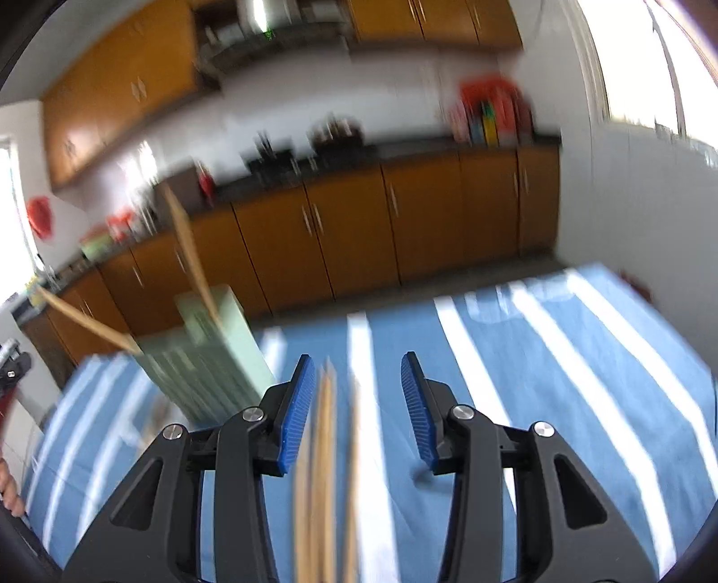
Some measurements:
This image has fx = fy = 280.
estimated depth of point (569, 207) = 132.3 centimetres
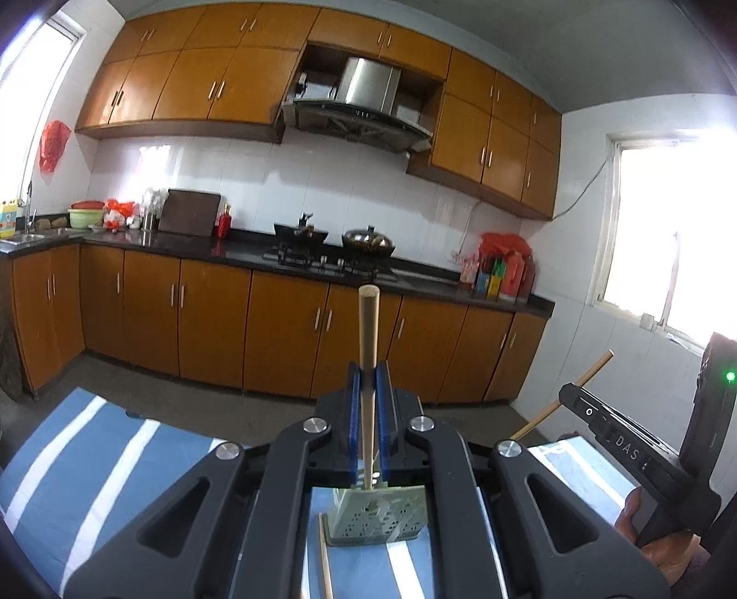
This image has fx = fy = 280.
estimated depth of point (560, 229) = 171.7 centimetres
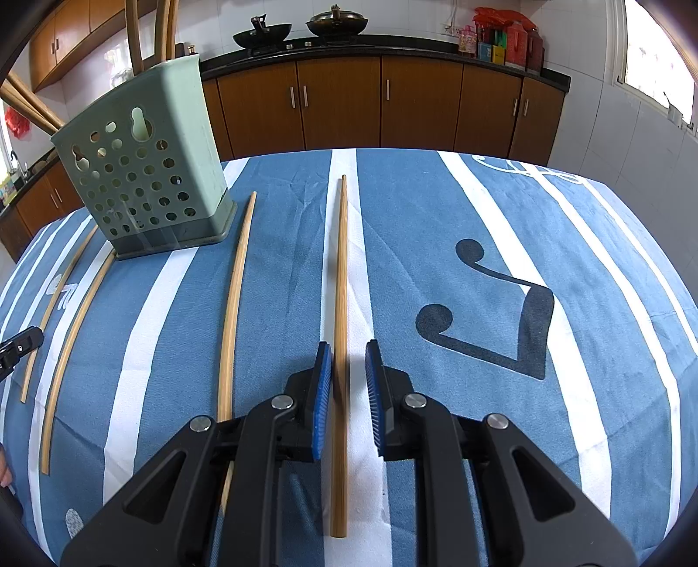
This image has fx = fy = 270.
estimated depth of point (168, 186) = 15.1 centimetres
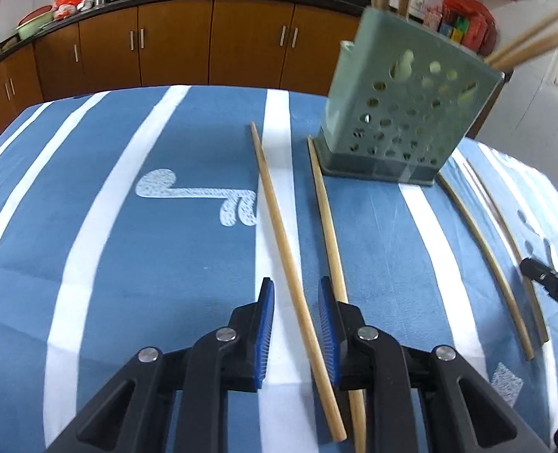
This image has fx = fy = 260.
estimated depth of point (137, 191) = 17.9 centimetres
